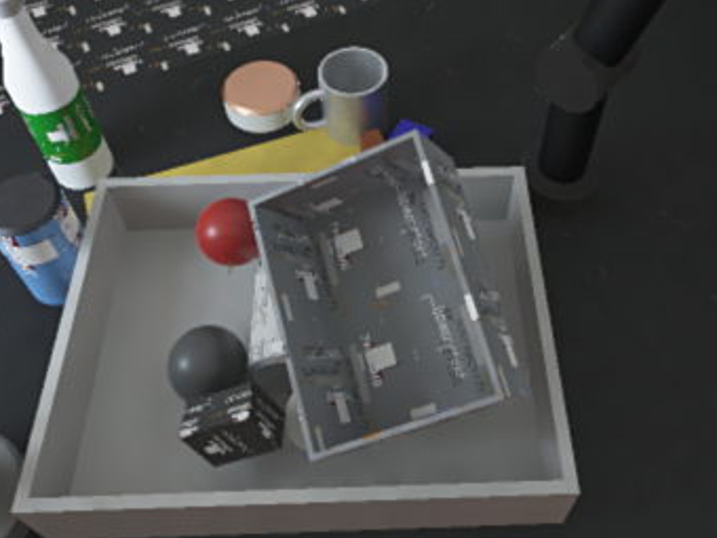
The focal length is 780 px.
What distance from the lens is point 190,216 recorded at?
2.550 ft

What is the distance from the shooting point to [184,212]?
771mm

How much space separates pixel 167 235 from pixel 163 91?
209 mm

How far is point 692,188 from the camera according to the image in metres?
0.799

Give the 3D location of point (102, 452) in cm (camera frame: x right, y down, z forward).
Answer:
(-21.1, 14.9, 67.8)

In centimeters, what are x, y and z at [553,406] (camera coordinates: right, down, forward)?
(14.8, 10.3, 60.3)

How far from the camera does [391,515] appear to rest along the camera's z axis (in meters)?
0.607

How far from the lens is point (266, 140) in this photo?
860 mm

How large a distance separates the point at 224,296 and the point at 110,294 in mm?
105

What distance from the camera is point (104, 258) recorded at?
734 mm

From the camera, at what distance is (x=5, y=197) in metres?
0.675

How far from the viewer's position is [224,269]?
768 mm

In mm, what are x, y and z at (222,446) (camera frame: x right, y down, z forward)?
(-104, 134, 624)

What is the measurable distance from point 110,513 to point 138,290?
0.233 meters

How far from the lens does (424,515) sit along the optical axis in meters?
0.608

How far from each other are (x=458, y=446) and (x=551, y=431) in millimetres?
87
